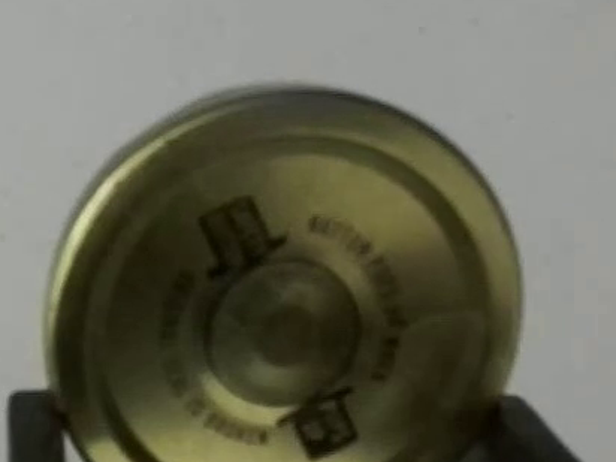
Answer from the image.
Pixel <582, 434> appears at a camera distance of 0.45 metres.
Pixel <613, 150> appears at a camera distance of 0.39 metres.
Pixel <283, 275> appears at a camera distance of 0.15 metres.
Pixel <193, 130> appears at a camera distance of 0.15 metres.
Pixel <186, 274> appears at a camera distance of 0.15 metres.
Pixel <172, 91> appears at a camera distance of 0.34 metres.
